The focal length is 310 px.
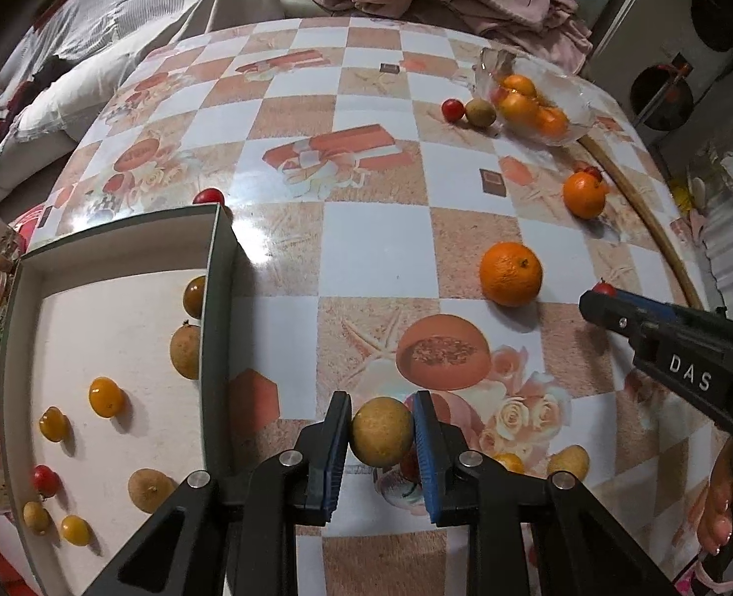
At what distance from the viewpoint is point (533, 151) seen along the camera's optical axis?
22.4 centimetres

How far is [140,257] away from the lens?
0.159 meters

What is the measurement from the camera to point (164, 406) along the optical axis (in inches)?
5.15

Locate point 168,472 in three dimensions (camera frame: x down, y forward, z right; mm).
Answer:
(89, 118, -107)

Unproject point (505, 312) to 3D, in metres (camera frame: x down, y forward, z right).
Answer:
(0.007, 0.167, 0.082)

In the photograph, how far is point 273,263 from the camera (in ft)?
0.547

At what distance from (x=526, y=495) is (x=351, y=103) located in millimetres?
278

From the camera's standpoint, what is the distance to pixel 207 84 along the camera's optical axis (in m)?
0.235

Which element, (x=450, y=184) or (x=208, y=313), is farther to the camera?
(x=450, y=184)

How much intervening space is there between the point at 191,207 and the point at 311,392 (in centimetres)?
11.5

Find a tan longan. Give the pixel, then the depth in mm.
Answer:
(382,432), 100 mm

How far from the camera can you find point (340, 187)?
0.188 m

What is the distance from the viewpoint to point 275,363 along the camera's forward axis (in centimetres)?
14.8

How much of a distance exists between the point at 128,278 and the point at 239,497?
16.6 centimetres

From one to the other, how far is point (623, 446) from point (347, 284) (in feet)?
0.728

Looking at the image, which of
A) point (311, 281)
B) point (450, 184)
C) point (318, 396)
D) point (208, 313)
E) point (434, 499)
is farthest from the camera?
point (450, 184)

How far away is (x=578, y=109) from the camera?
0.215 meters

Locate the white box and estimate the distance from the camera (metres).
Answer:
(215,300), 0.132 metres

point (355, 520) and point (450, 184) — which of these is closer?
point (355, 520)
